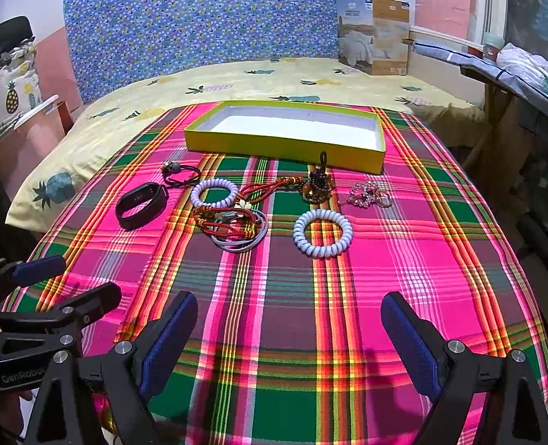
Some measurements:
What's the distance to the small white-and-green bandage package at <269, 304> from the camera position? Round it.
I don't see a small white-and-green bandage package.
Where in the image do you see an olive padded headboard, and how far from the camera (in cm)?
There isn't an olive padded headboard in this view.
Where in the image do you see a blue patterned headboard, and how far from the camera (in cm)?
<207, 20>, 106 centimeters
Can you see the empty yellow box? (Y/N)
Y
